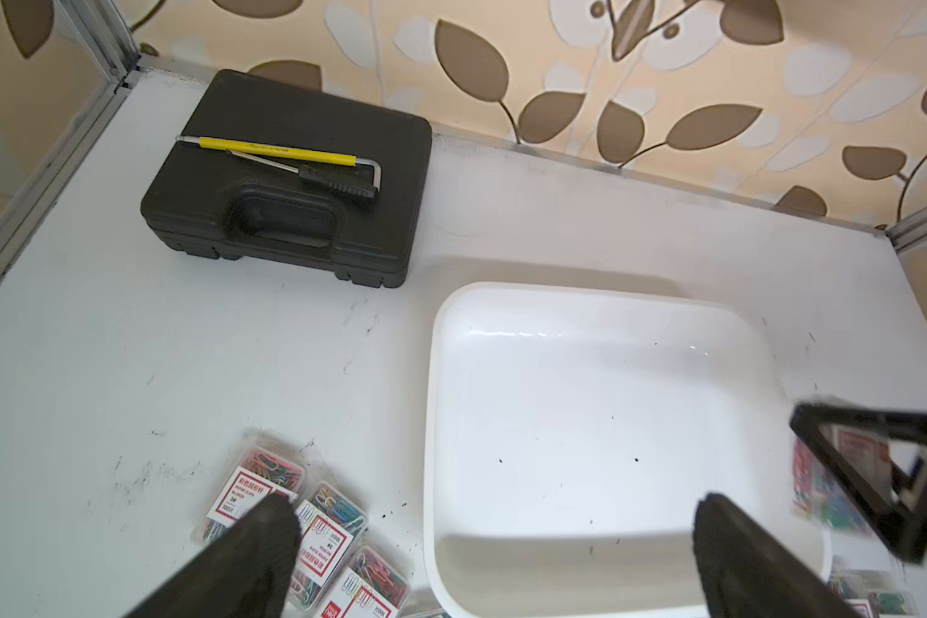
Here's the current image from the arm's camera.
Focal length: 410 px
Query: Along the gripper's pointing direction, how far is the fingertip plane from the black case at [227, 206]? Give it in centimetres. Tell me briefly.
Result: 29.7cm more.
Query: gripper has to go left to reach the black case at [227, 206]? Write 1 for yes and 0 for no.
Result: 1
